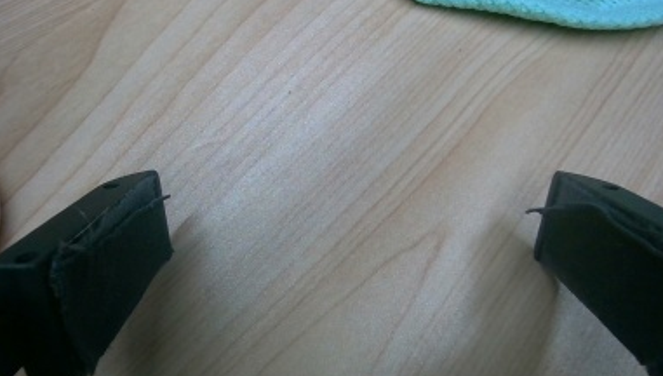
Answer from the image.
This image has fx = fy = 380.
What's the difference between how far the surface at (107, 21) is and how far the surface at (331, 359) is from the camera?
Relative to the surface at (331, 359), the surface at (107, 21) is further back by 3.8 centimetres.
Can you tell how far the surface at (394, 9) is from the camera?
In camera coordinates, the surface at (394, 9) has a depth of 13.0 centimetres.
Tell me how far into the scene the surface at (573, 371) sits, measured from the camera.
In this image, the depth of the surface at (573, 371) is roughly 8.7 centimetres.
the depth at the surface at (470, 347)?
Along the camera's viewing axis, the surface at (470, 347) is 8.8 centimetres out.
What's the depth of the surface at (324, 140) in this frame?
The surface at (324, 140) appears at a camera distance of 10.9 centimetres.
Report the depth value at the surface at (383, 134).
The surface at (383, 134) sits 11.0 centimetres from the camera.
